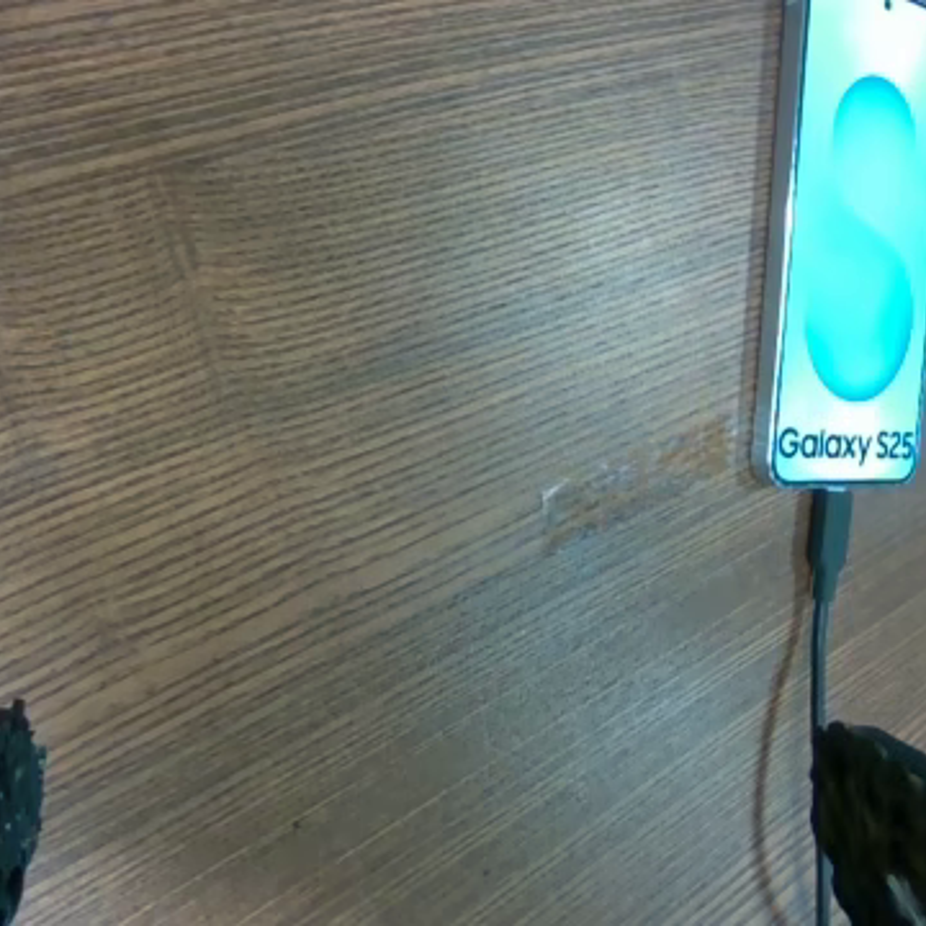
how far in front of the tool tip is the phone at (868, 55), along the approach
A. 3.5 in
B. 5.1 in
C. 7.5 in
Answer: C. 7.5 in
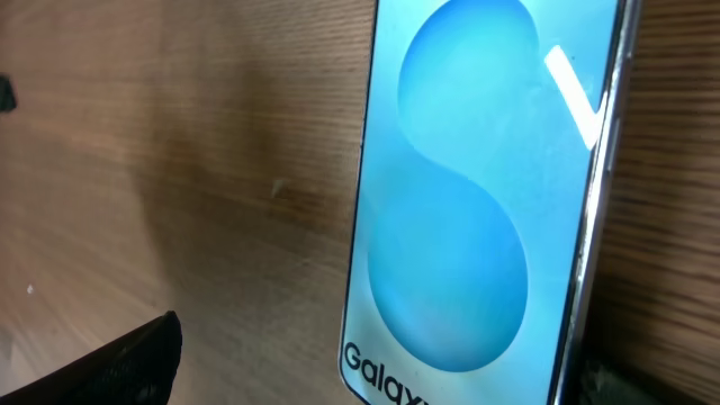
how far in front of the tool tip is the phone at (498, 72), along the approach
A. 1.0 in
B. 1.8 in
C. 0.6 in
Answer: C. 0.6 in
